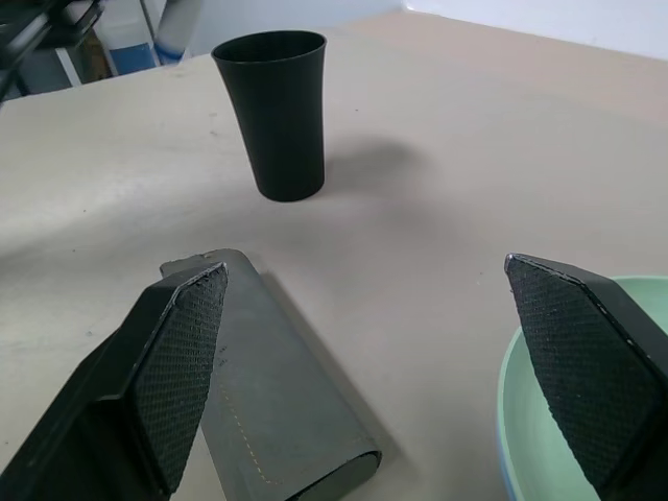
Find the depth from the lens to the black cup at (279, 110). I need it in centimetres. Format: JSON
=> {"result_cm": 28.9}
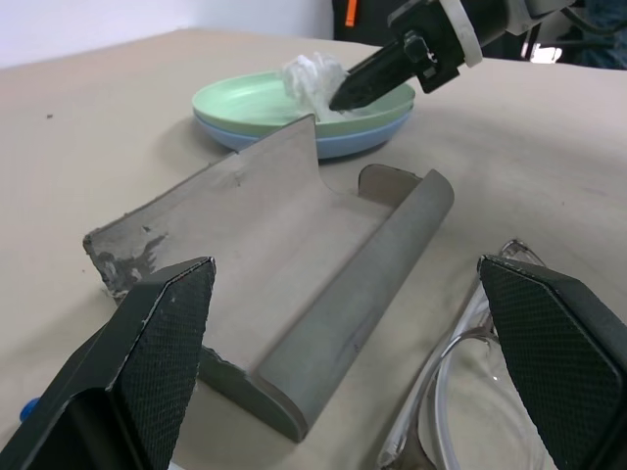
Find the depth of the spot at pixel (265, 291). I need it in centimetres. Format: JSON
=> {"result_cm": 18.8}
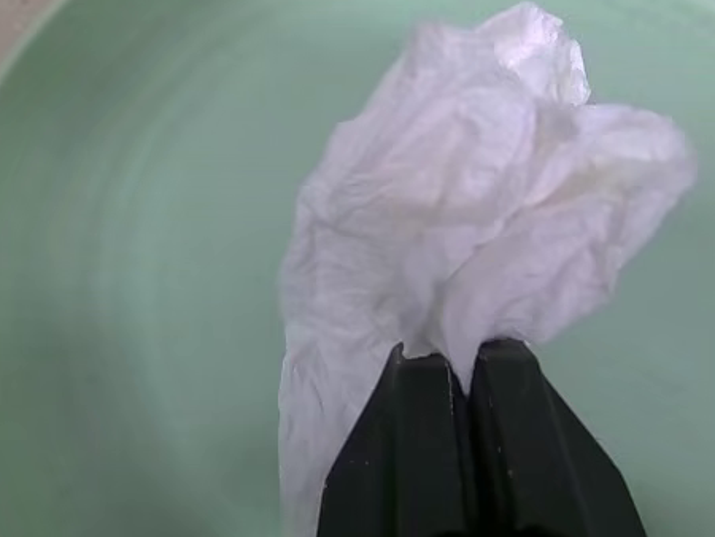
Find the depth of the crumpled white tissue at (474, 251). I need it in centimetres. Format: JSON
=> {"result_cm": 9.1}
